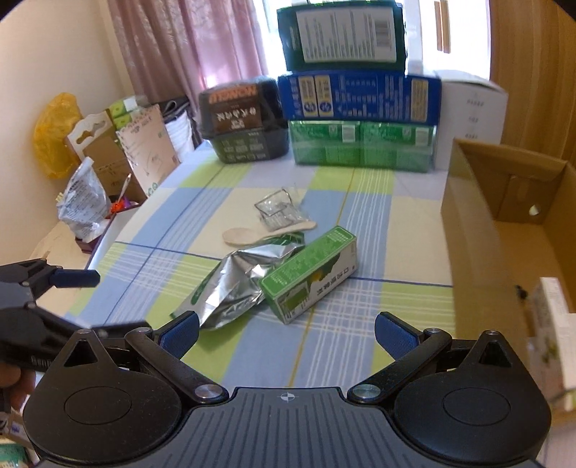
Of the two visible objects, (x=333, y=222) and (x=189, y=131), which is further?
(x=189, y=131)

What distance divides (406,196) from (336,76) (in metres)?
0.230

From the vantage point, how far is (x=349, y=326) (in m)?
0.278

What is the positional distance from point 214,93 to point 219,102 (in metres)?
0.022

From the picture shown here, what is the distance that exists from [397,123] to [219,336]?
0.427 meters

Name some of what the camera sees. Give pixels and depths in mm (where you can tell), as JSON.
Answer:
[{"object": "foil pouch", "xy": [234, 284], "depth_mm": 302}, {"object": "spoon", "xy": [259, 234]}, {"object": "green carton", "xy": [309, 277], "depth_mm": 275}]

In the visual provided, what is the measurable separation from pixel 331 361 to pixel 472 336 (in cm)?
14.1

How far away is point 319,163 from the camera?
0.500m

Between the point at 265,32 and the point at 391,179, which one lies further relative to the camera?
the point at 265,32

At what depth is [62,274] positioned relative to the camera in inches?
7.74

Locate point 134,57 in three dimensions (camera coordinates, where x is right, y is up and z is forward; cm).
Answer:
(-102.4, 130.3, 125.7)

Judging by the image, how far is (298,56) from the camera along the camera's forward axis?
361mm

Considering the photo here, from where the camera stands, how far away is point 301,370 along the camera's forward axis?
253 millimetres

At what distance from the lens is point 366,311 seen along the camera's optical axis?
0.942 ft

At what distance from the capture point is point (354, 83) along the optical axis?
0.370m

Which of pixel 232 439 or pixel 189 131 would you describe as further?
pixel 189 131

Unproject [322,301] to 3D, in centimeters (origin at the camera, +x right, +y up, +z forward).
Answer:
(4.2, -6.0, 30.7)

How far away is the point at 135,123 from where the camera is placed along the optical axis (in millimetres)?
1002
